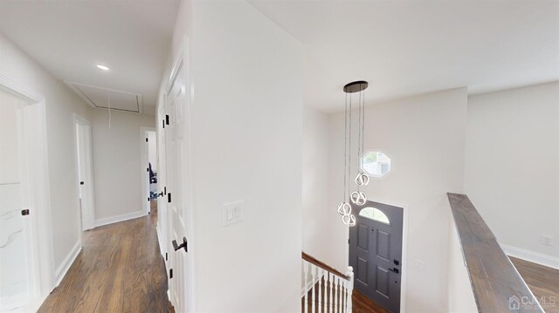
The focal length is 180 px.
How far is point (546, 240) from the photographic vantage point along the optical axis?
7.75 feet

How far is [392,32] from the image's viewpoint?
1315 millimetres

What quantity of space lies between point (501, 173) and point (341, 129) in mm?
2350

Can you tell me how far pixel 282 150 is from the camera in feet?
4.09

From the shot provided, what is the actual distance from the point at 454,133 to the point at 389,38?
1.91 meters

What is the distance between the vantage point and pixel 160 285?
206cm

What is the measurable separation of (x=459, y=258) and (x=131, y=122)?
5.71 meters

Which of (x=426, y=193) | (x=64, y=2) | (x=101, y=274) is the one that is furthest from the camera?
(x=426, y=193)

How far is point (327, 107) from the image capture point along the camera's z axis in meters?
3.35

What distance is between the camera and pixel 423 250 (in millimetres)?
2654

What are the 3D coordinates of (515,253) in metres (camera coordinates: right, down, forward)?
(3.40, 1.40, 2.58)

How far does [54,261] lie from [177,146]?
2.29 m

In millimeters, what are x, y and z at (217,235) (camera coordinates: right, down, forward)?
(-324, 418, 941)

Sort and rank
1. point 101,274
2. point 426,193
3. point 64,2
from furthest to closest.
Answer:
point 426,193 > point 101,274 > point 64,2

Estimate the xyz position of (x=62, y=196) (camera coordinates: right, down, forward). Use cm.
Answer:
(-277, 51, 228)

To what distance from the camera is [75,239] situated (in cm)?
262

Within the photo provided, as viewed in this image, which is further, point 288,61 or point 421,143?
point 421,143

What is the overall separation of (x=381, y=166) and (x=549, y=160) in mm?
1896

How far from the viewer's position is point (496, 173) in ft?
8.63

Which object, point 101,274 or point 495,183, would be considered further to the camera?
point 495,183

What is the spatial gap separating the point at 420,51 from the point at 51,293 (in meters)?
4.39

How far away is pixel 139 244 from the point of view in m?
2.91

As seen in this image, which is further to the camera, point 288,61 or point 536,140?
point 536,140
